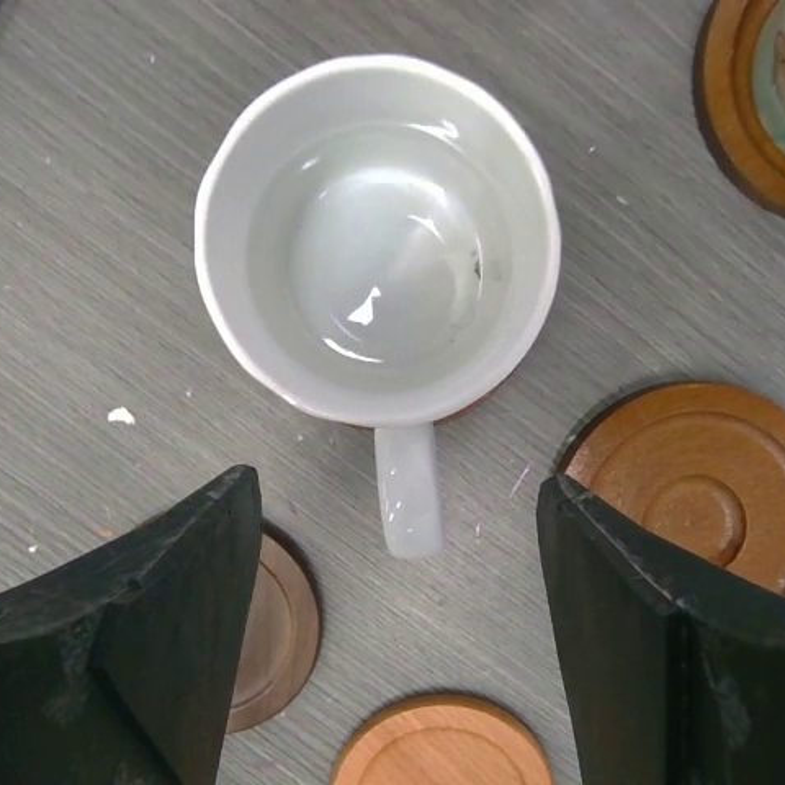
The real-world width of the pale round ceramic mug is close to eighty-five millimetres.
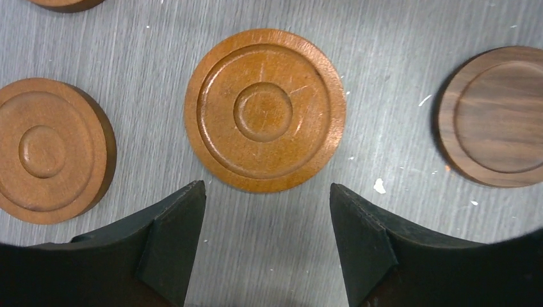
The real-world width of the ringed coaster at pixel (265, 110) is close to one hundred nine millimetres.
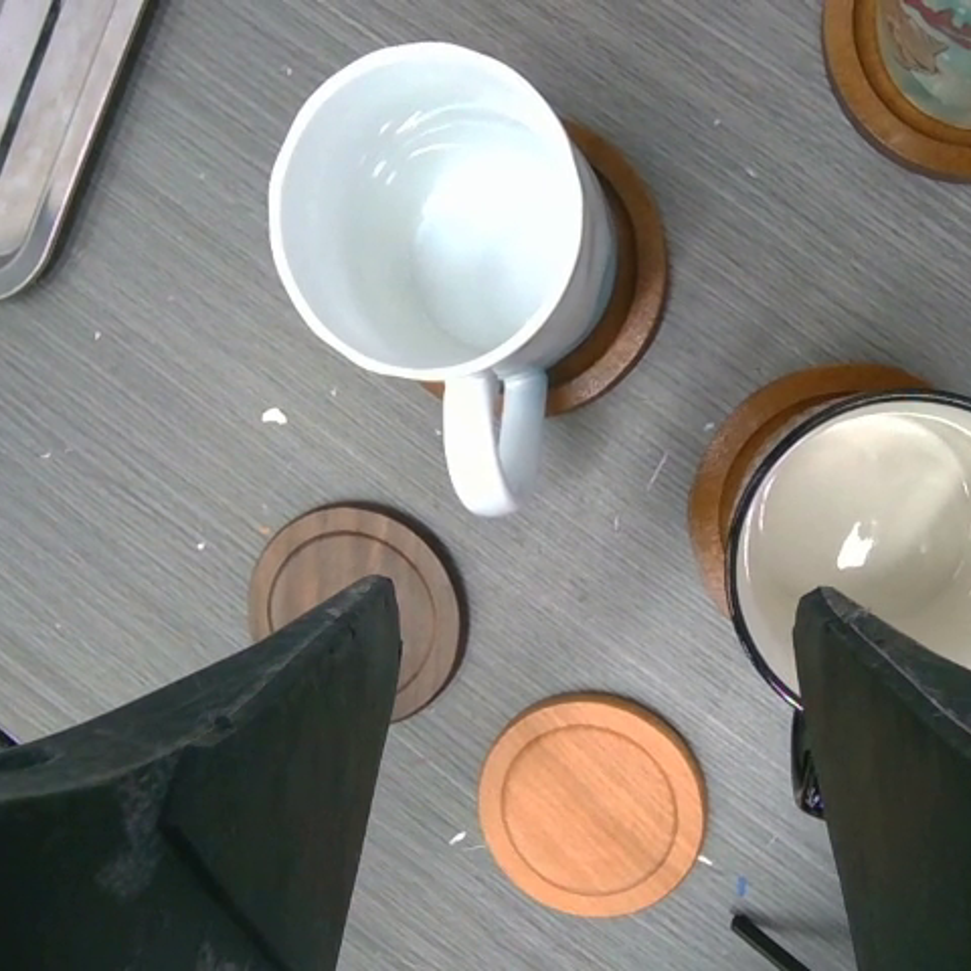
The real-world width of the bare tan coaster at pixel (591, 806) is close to ninety-one millimetres.
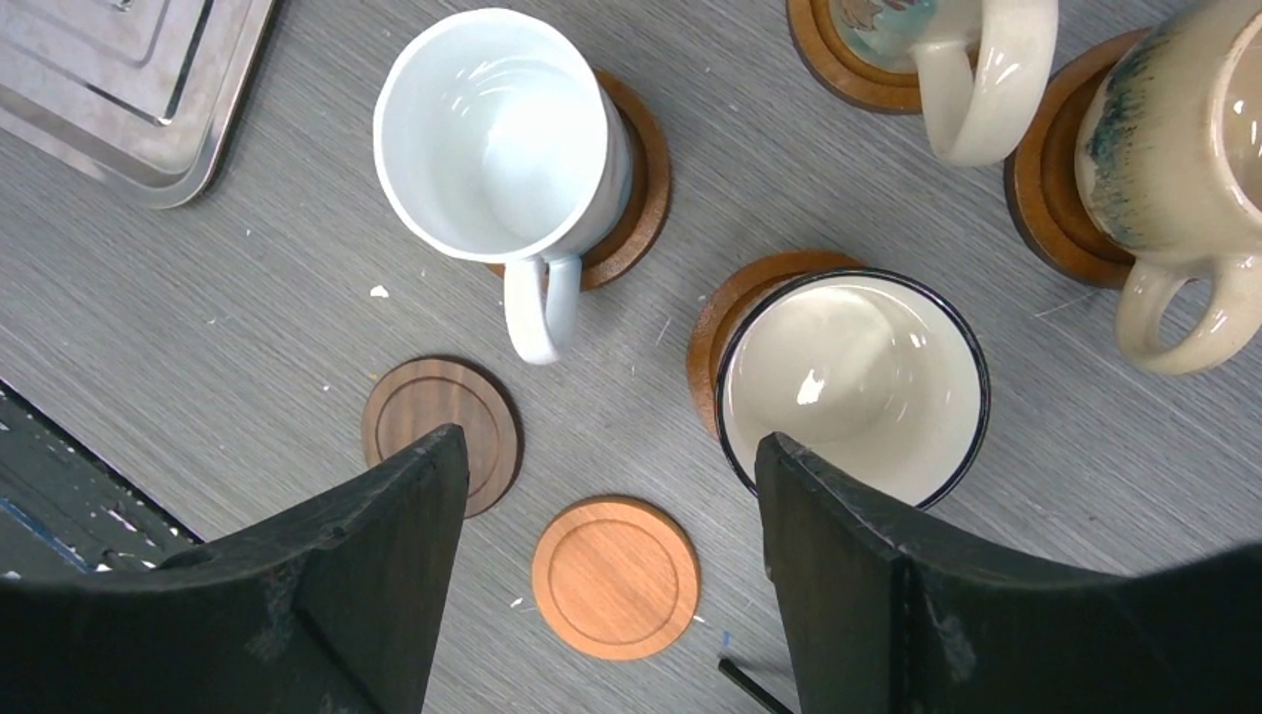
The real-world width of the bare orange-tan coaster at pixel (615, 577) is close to ninety millimetres.
